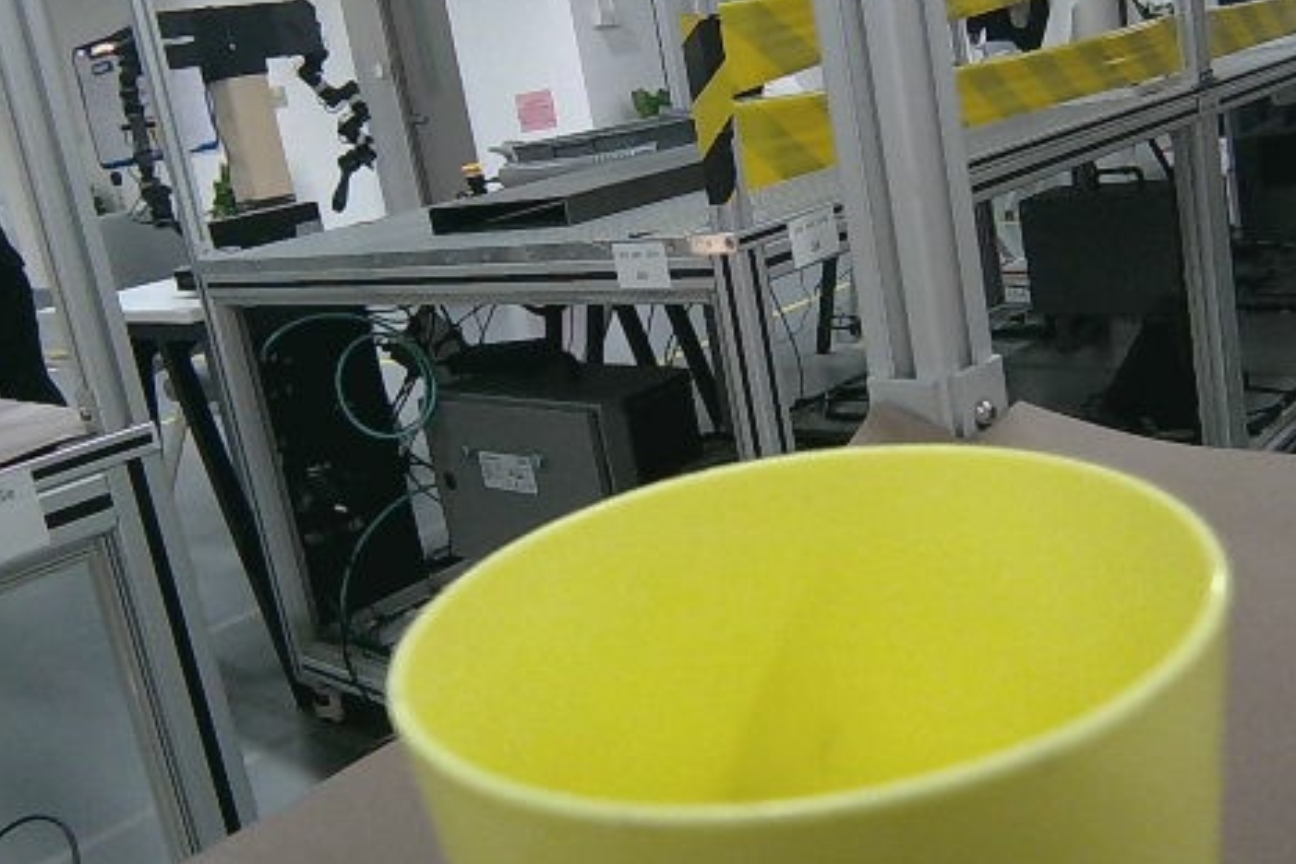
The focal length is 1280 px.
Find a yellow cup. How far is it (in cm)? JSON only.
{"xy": [865, 713], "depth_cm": 15.6}
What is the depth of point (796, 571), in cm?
15.5
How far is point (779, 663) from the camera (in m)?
0.15
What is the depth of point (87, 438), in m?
0.81
